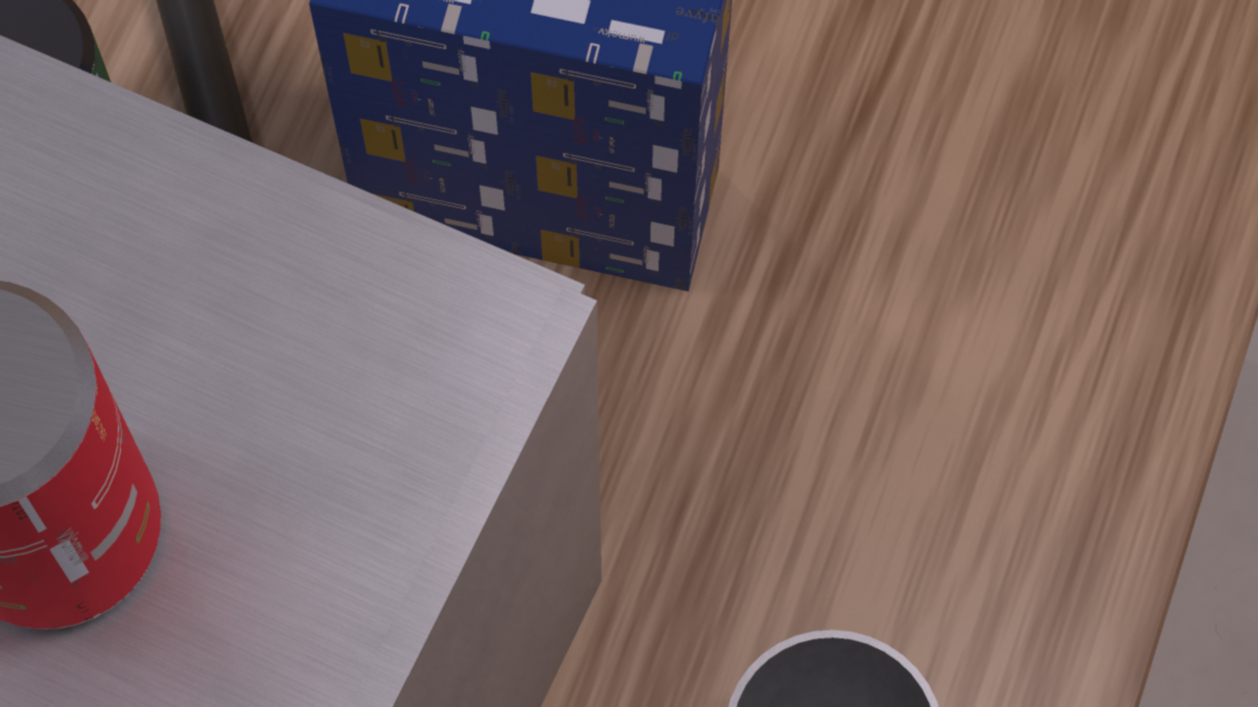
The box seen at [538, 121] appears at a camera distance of 1.080 m.
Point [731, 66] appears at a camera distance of 1.245 m.
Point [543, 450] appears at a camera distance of 0.890 m.
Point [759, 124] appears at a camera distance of 1.235 m.
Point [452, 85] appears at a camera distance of 1.068 m.
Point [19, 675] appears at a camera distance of 0.826 m.
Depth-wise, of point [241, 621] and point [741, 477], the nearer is point [241, 621].
